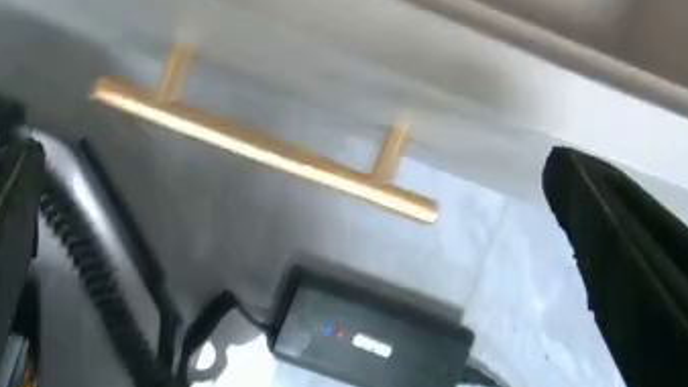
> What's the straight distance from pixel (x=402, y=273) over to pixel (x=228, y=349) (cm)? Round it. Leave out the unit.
22
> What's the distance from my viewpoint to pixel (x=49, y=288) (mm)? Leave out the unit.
481
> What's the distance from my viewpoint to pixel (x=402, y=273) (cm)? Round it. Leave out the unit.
79
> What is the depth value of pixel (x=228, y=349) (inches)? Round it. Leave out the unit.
30
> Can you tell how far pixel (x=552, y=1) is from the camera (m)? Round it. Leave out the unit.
0.37
